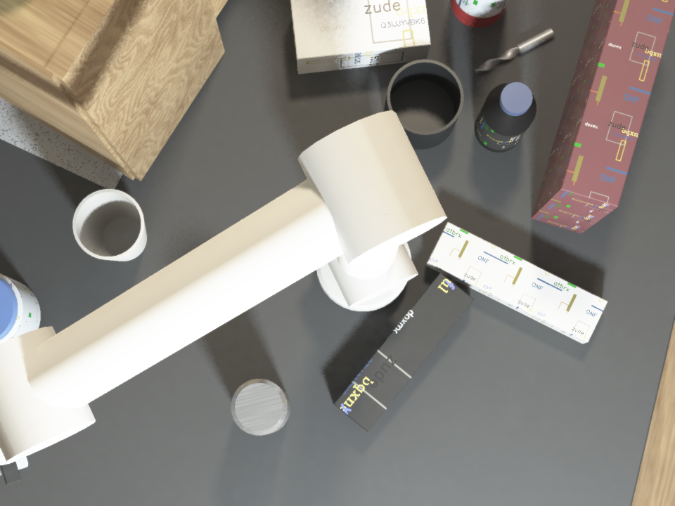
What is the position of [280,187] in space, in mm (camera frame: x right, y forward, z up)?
(-59, 1566, 69)

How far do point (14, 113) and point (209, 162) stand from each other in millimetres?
210

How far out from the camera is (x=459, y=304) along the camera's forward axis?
4.968 ft

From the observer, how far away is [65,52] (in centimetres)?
109.9

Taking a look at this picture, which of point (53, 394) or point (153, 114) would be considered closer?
point (53, 394)

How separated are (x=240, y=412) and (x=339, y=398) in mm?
134

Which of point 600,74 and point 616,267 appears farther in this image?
point 616,267

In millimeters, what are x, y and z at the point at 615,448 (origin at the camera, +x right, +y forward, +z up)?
(285, 1539, -201)

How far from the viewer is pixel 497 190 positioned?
1.568 meters

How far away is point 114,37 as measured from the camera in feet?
3.813

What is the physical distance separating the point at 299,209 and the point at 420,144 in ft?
1.784

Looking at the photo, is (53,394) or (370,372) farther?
(370,372)

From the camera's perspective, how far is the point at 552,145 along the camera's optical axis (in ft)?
5.162

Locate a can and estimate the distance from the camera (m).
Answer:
(260, 407), 1.407 m

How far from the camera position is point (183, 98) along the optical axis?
4.992ft

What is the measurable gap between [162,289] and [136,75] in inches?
11.45

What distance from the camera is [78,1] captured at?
110.4 centimetres

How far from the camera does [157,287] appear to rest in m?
1.072

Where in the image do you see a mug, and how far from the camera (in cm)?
(425, 101), 157.3 cm
